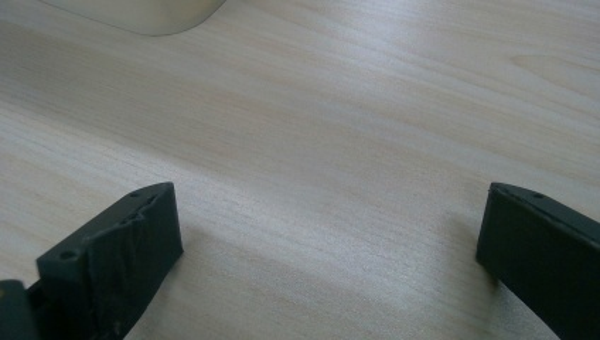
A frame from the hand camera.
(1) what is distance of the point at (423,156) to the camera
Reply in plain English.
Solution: I'd say 0.122 meters.
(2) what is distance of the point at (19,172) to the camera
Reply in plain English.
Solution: I'd say 0.118 meters.
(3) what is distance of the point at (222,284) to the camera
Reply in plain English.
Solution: I'd say 0.101 meters.
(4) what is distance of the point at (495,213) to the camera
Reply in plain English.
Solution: I'd say 0.077 meters.
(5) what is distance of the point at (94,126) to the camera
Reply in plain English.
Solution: I'd say 0.127 meters.
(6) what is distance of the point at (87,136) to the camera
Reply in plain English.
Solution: I'd say 0.125 meters.
